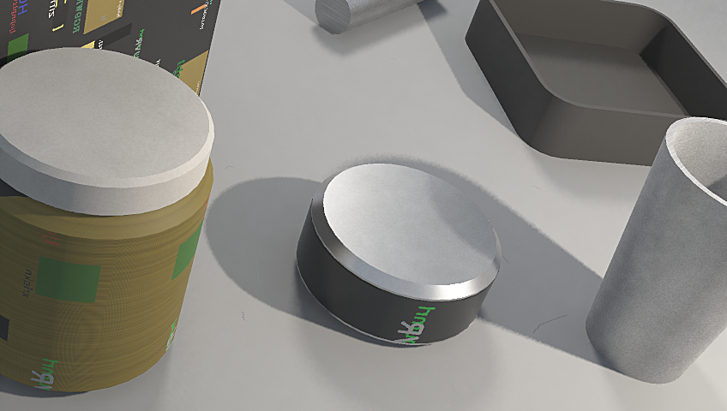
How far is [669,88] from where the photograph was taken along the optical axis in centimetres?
67.8

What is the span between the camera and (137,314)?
13.45 inches

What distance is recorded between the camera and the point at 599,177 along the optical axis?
573 mm

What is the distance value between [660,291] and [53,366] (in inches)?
9.40

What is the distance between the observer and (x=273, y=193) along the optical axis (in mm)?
479

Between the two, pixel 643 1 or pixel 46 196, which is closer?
pixel 46 196

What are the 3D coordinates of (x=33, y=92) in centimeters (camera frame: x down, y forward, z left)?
(-3.6, 32.4, 10.4)

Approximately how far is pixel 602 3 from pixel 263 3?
0.227m

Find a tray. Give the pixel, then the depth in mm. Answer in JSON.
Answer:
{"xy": [592, 72], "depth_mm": 665}

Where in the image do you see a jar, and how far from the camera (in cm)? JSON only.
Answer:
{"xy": [96, 214], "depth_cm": 30.8}

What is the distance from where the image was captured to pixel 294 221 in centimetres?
46.8

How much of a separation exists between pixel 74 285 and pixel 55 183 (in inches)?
1.49

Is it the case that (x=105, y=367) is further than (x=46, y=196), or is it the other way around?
(x=105, y=367)

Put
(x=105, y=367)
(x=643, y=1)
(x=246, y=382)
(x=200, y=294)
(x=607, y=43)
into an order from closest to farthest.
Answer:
(x=105, y=367)
(x=246, y=382)
(x=200, y=294)
(x=607, y=43)
(x=643, y=1)

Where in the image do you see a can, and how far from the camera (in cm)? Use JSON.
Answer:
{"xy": [397, 253], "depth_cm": 41.5}

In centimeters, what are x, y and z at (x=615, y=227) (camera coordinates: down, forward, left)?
(1.2, 53.9, -13.2)

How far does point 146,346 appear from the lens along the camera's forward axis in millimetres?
358

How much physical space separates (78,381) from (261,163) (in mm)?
171

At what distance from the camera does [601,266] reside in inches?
20.03

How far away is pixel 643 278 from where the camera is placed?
423 millimetres

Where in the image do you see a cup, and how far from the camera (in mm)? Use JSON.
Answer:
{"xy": [669, 261], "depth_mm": 410}
